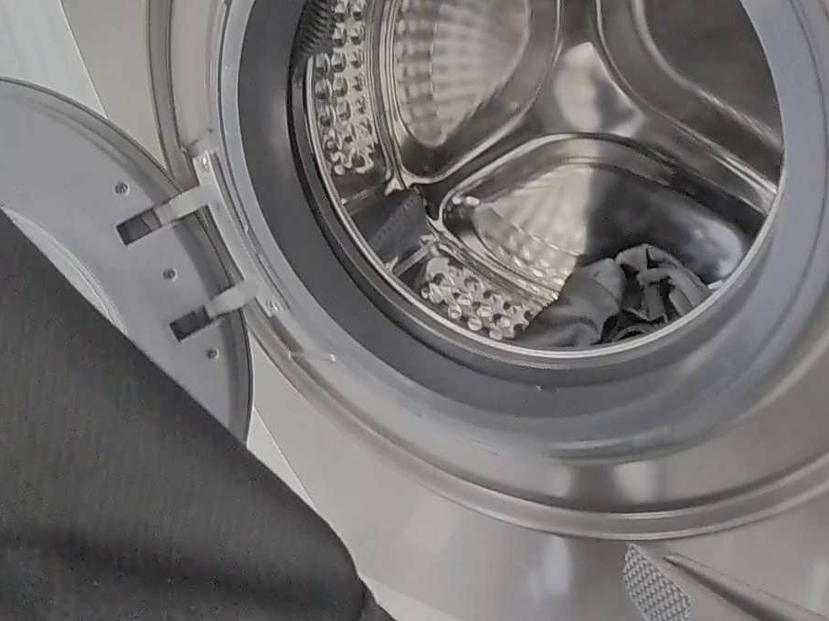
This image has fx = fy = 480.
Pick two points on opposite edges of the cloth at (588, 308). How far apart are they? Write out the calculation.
Physical size ≈ 15.9 cm
Endpoints: (520, 333), (690, 272)
Size in pixels = √((690 − 520)² + (333 − 272)²) = 181 px
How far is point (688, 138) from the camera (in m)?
0.38
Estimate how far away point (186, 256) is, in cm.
31.1
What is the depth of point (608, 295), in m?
0.36
